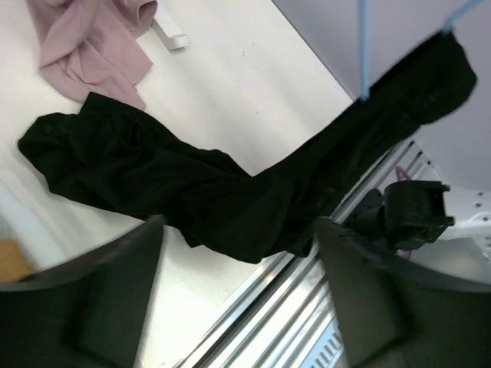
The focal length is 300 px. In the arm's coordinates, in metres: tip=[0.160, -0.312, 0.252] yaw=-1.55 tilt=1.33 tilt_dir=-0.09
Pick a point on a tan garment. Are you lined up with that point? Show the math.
Tan garment: at (14, 267)
Where the gripper would land if it went straight down: (156, 281)
Error right in the picture ≈ -0.118 m
Error up in the picture ≈ -0.011 m (measured parallel to the ground, though from here the point appears above the landing spot)
Picture right, in the arm's axes = (cos(yaw), sin(yaw)) = (cos(-1.55), sin(-1.55)) = (0.021, -1.000)
Picture up, in the arm's axes = (-sin(yaw), cos(yaw)) = (1.000, 0.021)
Move = error right × picture right + error up × picture up = -0.118 × (0.021, -1.000) + (-0.011) × (1.000, 0.021) = (-0.013, 0.118) m
New position = tip + move = (0.160, -0.312) + (-0.013, 0.118) = (0.147, -0.194) m
Distance to move = √((-0.013)² + 0.118²) = 0.119 m
Lined up (within 0.02 m)? 0.119 ≥ 0.02, so no
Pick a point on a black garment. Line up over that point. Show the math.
Black garment: at (108, 157)
Where the gripper would land if it went straight down: (156, 281)
Error right in the picture ≈ -0.078 m
Error up in the picture ≈ 0.120 m
Picture right, in the arm's axes = (cos(yaw), sin(yaw)) = (cos(-1.55), sin(-1.55)) = (0.021, -1.000)
Picture up, in the arm's axes = (-sin(yaw), cos(yaw)) = (1.000, 0.021)
Move = error right × picture right + error up × picture up = -0.078 × (0.021, -1.000) + 0.120 × (1.000, 0.021) = (0.118, 0.081) m
New position = tip + move = (0.160, -0.312) + (0.118, 0.081) = (0.278, -0.231) m
Distance to move = √(0.118² + 0.081²) = 0.143 m
Already lined up (within 0.02 m)? 0.143 ≥ 0.02, so no
